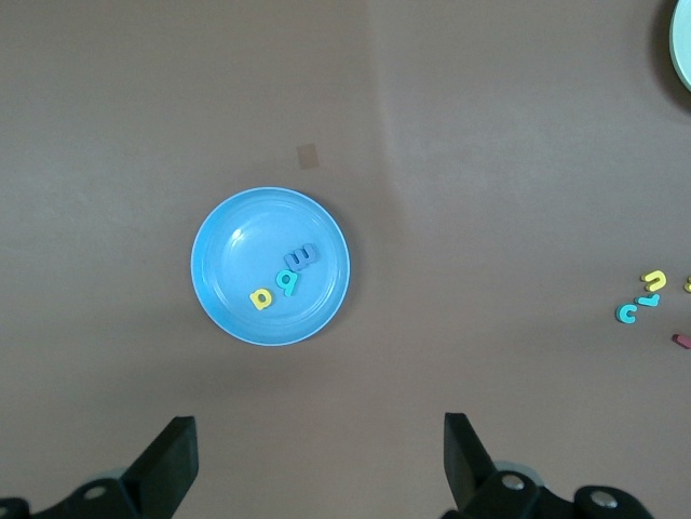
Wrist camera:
Relative to the camera, point column 510, row 243 sits at a depth of 53.7 centimetres.
Taking depth into account, point column 48, row 402 and point column 216, row 277 are 29.7 centimetres apart.
The distance from the camera to point column 216, row 277 is 53.6 centimetres.
